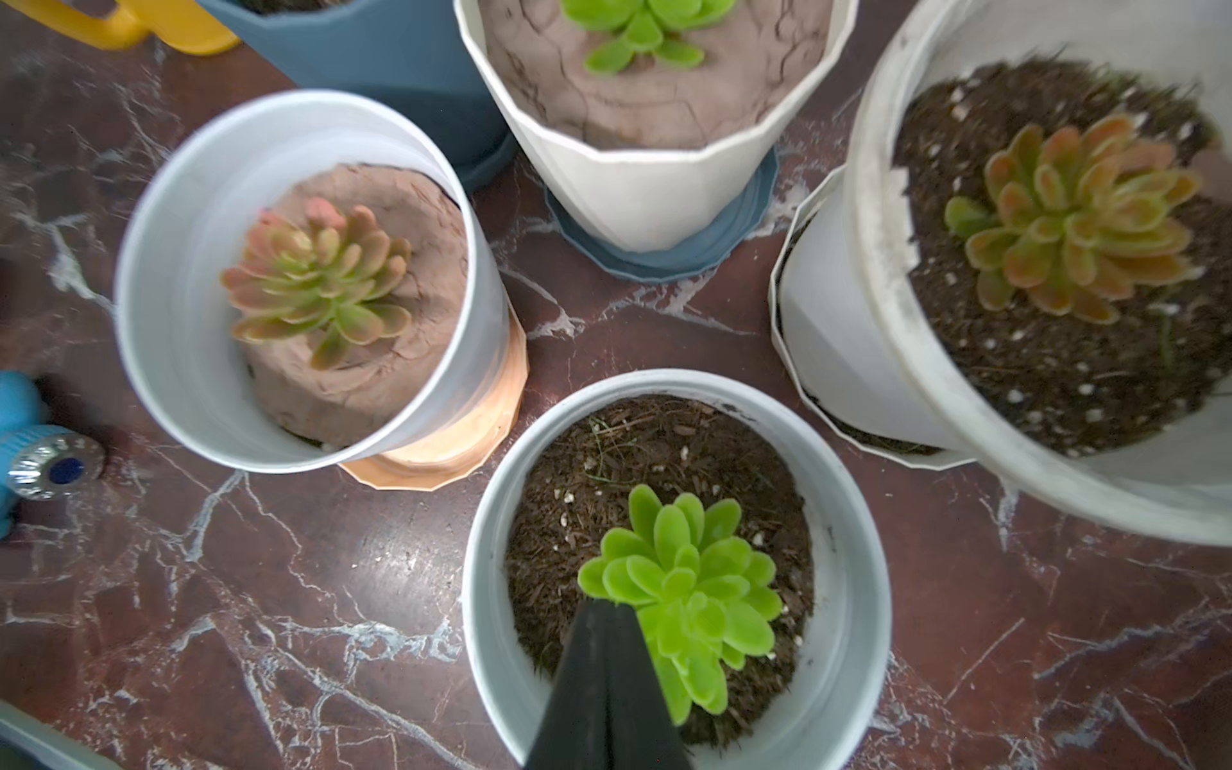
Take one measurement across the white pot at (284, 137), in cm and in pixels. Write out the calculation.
Real span: about 13.4 cm
Edges: (119, 341), (478, 224)
Span in pixels = sqrt((478 - 119)^2 + (341 - 224)^2) = 378 px
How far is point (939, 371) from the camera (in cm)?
11.1
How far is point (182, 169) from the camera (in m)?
0.164
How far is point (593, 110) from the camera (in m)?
0.165
